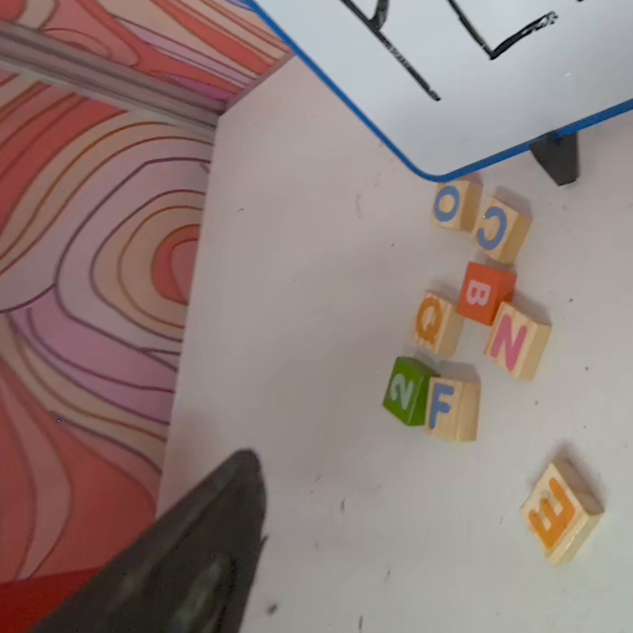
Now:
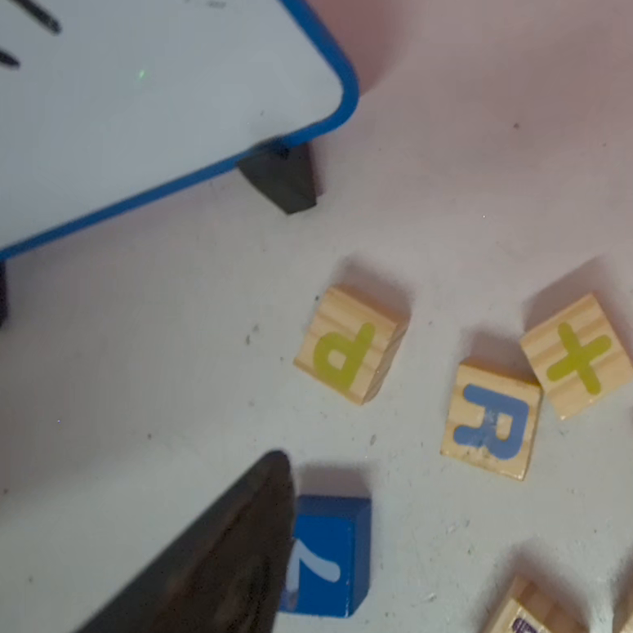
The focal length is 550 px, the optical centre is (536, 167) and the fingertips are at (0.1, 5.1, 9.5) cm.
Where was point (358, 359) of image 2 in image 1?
out of view
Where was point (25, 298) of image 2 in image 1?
[591, 163]
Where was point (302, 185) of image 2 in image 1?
out of view
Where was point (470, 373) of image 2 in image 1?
out of view
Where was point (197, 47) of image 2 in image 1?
out of view
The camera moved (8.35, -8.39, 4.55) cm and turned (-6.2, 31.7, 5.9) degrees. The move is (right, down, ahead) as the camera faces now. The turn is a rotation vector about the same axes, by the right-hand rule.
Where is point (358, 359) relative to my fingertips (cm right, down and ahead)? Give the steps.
Same point in image 1: out of view, so can't triangulate
Depth by eye ≈ 20.0 cm
Right of the camera ≈ -6.4 cm
Down from the camera ≈ 6.5 cm
From the fingertips = (right, down, depth) − fingertips = (-6.4, 6.5, 20.0) − (0.1, 5.1, 9.5) = (-6.5, 1.4, 10.5) cm
If I closed now, would that point be between the fingertips? no
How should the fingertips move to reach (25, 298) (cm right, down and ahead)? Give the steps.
Same point in image 1: (591, 163)
Lens distortion: small
With the camera's turn undone = (591, 163) rotated by (6.2, -31.7, -5.9) degrees = (263, 109)
Disparity in x = 263 − 25 = 238 px
Pixels from centre = 263 − 536 = -273 px
Depth = (focal length × move right − pixels from centre × move ahead) ÷ disparity = (550 × 8.35 − (-273) × 4.55) ÷ 238 = (4592.5 − (-1242.15)) ÷ 238 = 5834.65 ÷ 238 = 24.5 cm
Right of the camera ≈ -22.8 cm
Down from the camera ≈ 5.5 cm
From the fingertips = (right, down, depth) − fingertips = (-22.8, 5.5, 24.5) − (0.1, 5.1, 9.5) = (-22.9, 0.4, 15.0) cm
If I closed now, would that point be between the fingertips? no
